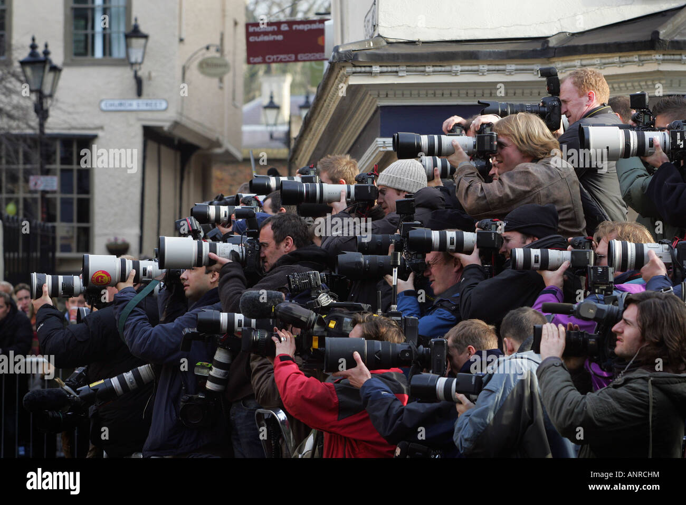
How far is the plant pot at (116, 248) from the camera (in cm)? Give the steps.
Opposite edges: (105, 247), (129, 246)
Physical span: about 22.0 cm
Span in pixels = sqrt((129 - 105)^2 + (247 - 246)^2) = 24 px
Focal length: about 2020 px
Distance = focal length * physical span / span in pixels = 2020 * 22.0 / 24 = 1851.7 cm
